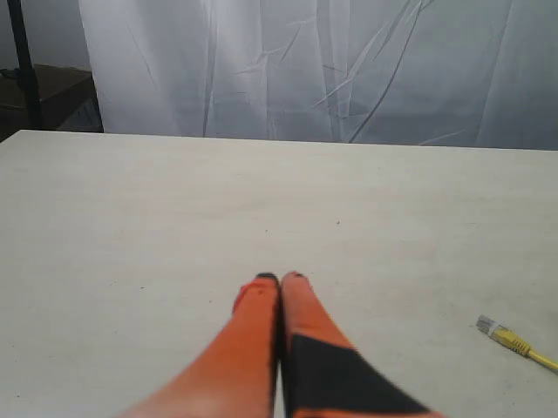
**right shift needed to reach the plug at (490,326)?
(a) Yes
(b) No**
(a)

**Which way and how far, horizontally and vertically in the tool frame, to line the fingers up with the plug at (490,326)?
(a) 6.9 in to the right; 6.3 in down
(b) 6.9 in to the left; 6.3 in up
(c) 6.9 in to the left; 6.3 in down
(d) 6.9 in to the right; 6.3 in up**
(a)

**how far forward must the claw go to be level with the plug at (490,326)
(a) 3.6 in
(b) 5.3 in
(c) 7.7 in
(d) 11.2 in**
(c)

